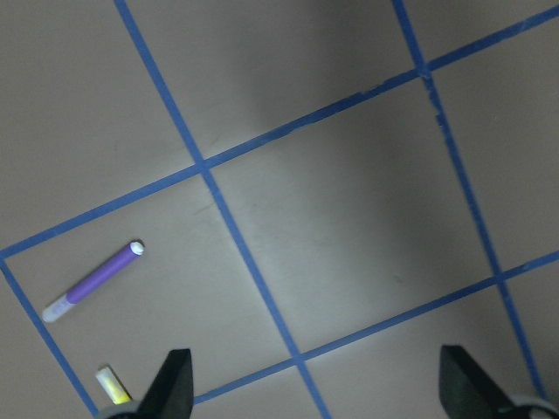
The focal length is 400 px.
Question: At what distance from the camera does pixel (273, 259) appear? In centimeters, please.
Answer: about 43.1 cm

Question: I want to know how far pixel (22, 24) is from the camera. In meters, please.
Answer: about 0.377 m

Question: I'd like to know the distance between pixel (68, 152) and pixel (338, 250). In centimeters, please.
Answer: about 29.1 cm

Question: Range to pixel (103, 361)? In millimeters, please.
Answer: about 452 mm

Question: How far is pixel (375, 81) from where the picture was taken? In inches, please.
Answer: about 15.5 in

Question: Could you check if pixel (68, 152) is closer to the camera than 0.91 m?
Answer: yes

